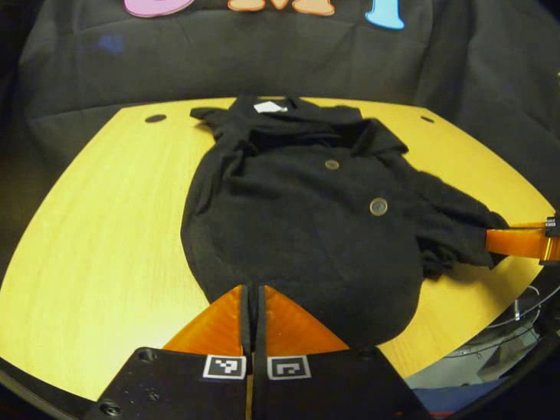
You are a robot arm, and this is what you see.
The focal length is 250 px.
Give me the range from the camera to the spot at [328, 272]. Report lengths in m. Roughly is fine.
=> I'd say 0.20 meters.
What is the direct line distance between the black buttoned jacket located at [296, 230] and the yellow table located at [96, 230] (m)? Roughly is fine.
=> Best guess: 0.21 meters.
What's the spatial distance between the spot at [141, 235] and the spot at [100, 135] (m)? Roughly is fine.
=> That's roughly 0.34 meters.
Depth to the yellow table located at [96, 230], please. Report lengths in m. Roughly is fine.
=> Maybe 0.21 meters.
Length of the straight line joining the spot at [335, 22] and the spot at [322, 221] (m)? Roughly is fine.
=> Around 0.73 meters, point to point.
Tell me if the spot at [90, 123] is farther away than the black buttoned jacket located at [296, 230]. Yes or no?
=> Yes.
